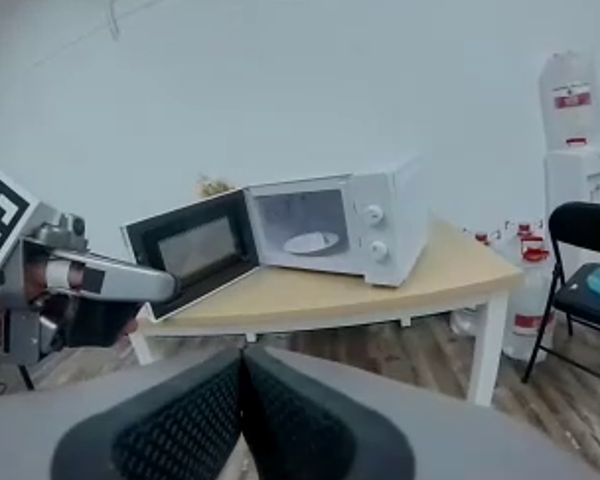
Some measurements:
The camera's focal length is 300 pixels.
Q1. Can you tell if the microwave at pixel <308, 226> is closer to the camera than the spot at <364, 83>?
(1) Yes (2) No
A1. (1)

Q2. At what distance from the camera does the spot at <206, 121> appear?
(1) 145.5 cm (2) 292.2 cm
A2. (1)

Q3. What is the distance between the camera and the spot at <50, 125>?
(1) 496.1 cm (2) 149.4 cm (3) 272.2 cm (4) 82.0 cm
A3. (2)

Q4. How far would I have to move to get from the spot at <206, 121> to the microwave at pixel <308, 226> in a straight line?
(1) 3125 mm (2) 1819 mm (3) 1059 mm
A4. (3)

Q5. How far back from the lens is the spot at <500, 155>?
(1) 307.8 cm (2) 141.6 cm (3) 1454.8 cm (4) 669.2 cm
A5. (2)

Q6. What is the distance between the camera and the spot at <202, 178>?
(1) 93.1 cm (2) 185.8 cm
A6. (1)

